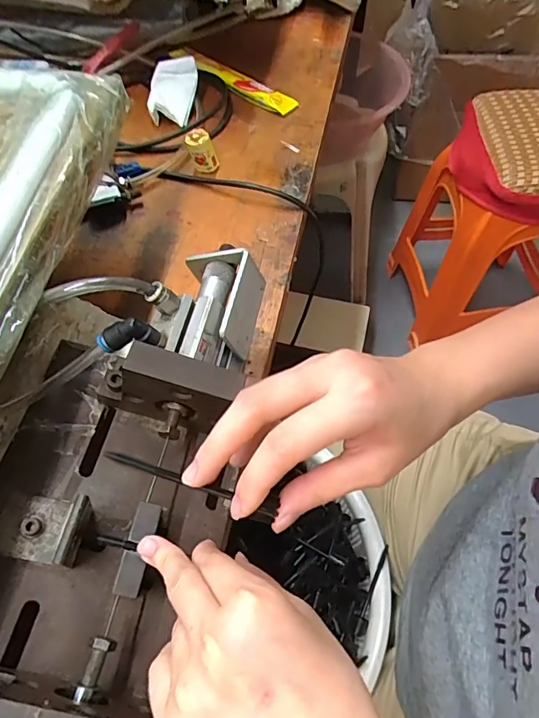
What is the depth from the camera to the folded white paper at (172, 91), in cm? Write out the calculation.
Edges: (190, 55), (178, 126)
Actual size parallel to the image plane ≈ 8.6 cm
Size in the image = √((190 − 178)² + (126 − 55)²) = 72 px
Focal length ≈ 470 px
Depth = focal length × actual size / size in the image = 470 × 8.6 / 72 = 56.1 cm
